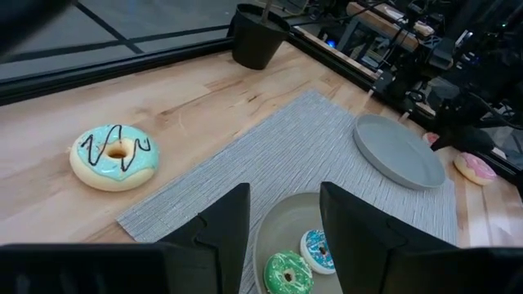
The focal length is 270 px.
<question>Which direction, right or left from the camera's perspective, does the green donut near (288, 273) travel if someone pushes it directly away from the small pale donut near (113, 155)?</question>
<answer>right</answer>
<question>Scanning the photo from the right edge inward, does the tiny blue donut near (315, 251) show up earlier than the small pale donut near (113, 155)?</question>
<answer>yes</answer>
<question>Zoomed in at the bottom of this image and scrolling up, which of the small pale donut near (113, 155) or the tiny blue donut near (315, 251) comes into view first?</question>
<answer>the tiny blue donut</answer>
